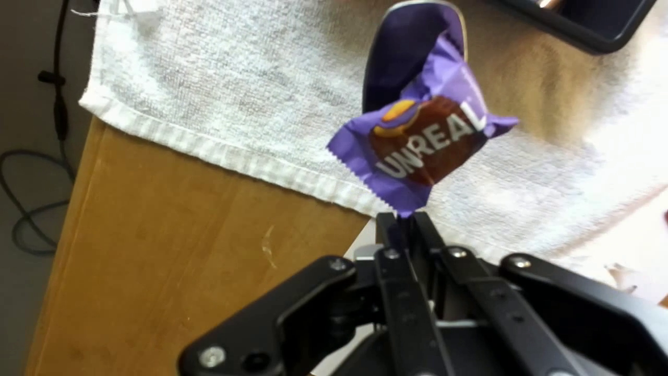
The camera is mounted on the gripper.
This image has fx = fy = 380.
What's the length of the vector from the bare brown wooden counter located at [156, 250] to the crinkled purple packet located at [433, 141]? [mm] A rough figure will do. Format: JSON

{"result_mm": 210}

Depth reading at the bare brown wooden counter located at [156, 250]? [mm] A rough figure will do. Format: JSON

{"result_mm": 260}

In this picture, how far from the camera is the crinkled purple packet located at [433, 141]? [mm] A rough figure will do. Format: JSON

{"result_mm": 131}

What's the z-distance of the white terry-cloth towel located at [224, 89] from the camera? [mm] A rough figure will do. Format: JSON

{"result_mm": 224}

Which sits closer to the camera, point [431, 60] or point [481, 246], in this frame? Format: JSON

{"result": "point [431, 60]"}

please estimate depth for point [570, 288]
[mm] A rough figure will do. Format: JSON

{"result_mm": 106}

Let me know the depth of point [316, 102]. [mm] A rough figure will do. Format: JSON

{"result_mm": 227}

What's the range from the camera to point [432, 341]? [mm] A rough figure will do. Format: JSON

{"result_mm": 79}

